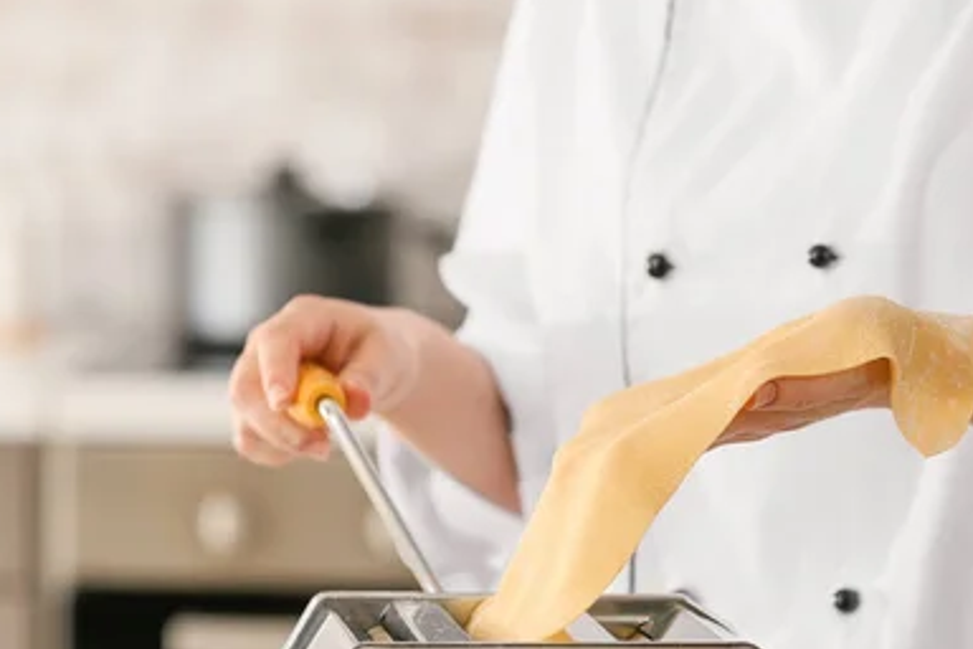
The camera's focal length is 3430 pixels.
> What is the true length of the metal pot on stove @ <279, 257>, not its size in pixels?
around 0.27m
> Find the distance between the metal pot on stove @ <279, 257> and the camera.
around 3.36m
